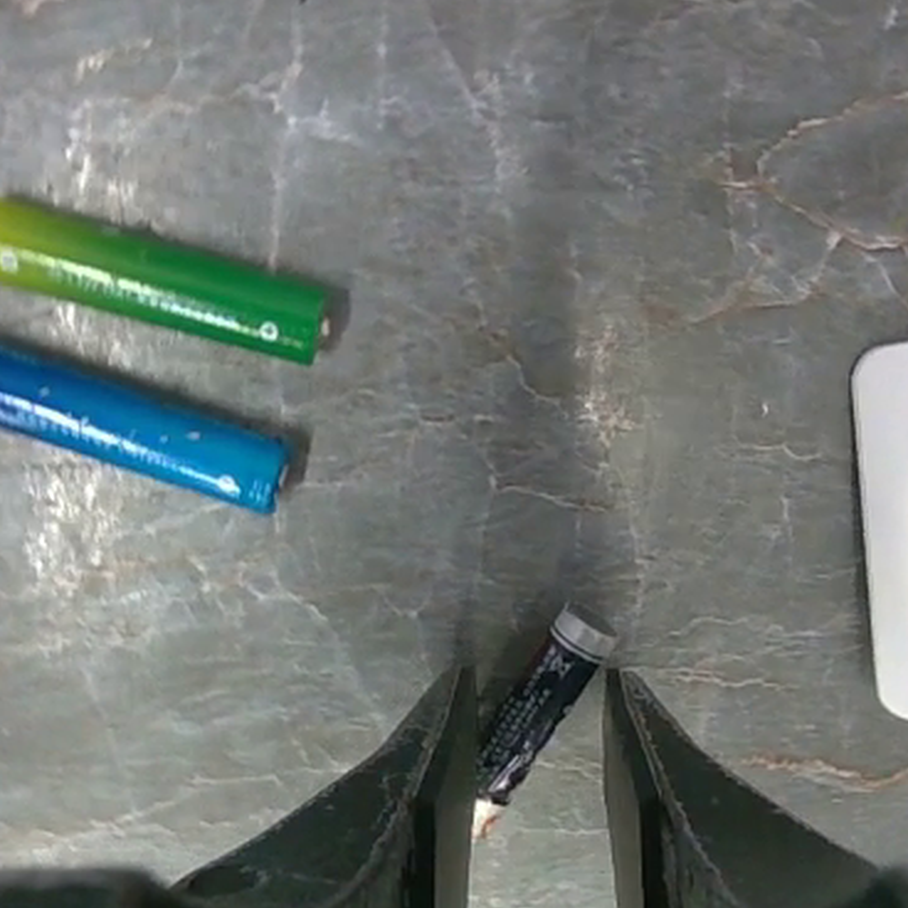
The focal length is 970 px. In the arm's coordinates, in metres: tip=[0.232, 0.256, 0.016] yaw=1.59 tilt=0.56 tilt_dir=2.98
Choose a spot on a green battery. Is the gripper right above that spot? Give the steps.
Green battery: at (20, 245)
Where the gripper would land: (535, 688)
Error right in the image: about -0.062 m
Error up in the image: about 0.066 m
Image right, in the arm's axes = (cos(yaw), sin(yaw)) = (cos(1.59), sin(1.59)) = (-0.019, 1.000)
Image up, in the arm's axes = (-sin(yaw), cos(yaw)) = (-1.000, -0.019)
Move = error right * image right + error up * image up = -0.062 * (-0.019, 1.000) + 0.066 * (-1.000, -0.019) = (-0.065, -0.063) m
Target = tip + move = (0.232, 0.256) + (-0.065, -0.063) = (0.167, 0.193) m
Length of the move = sqrt((-0.065)^2 + (-0.063)^2) = 0.091 m
Lined up (within 0.02 m)? 0.091 >= 0.02, so no
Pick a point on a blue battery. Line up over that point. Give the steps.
Blue battery: at (8, 388)
Where the gripper would land: (535, 688)
Error right in the image: about -0.066 m
Error up in the image: about 0.049 m
Image right, in the arm's axes = (cos(yaw), sin(yaw)) = (cos(1.59), sin(1.59)) = (-0.019, 1.000)
Image up, in the arm's axes = (-sin(yaw), cos(yaw)) = (-1.000, -0.019)
Move = error right * image right + error up * image up = -0.066 * (-0.019, 1.000) + 0.049 * (-1.000, -0.019) = (-0.048, -0.067) m
Target = tip + move = (0.232, 0.256) + (-0.048, -0.067) = (0.184, 0.189) m
Length of the move = sqrt((-0.048)^2 + (-0.067)^2) = 0.082 m
Lined up already (within 0.02 m)? 0.082 >= 0.02, so no
